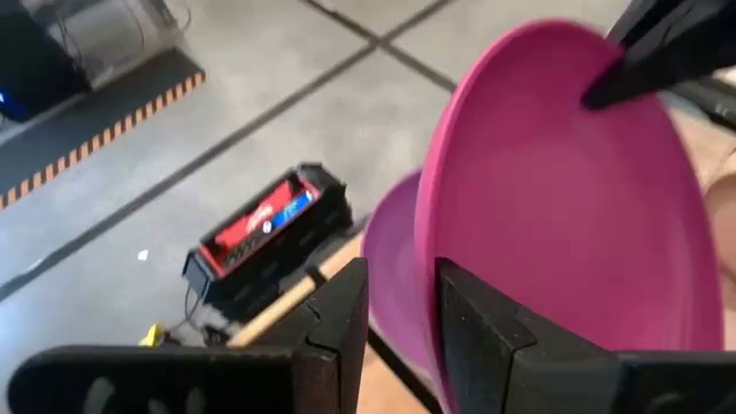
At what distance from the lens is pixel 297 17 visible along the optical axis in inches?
94.11

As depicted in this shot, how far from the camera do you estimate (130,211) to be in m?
1.717

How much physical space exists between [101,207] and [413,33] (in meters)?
1.888

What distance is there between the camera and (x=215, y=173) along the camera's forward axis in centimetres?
177.7

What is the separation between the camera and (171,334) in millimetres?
1377

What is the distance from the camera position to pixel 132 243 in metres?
1.621

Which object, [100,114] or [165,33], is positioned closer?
[100,114]

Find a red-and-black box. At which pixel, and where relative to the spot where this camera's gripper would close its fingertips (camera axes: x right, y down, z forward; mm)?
[269, 225], offset (-310, 27, 998)

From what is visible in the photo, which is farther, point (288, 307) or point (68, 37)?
point (68, 37)

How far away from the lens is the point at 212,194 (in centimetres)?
170.9

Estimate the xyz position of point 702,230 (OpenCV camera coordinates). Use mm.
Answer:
(175, 11, 194)

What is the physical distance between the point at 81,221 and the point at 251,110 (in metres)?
0.958

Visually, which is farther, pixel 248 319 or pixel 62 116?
pixel 62 116

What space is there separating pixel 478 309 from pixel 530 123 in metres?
0.113

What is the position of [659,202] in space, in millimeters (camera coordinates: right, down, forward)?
(153, -4, 195)

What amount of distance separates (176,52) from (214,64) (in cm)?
33.3

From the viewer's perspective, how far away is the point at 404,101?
6.186 ft

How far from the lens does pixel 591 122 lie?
180mm
